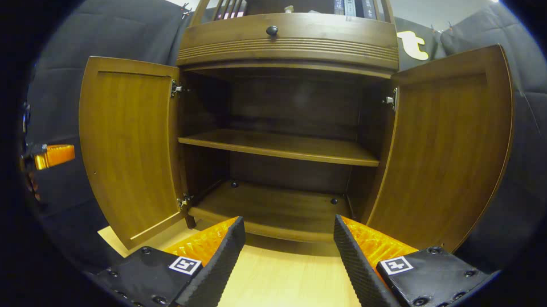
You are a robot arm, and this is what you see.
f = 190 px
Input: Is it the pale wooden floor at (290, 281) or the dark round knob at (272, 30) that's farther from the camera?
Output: The pale wooden floor
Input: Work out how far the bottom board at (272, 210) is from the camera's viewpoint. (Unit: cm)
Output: 64.0 centimeters
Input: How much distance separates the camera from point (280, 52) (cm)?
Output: 33.9 centimeters
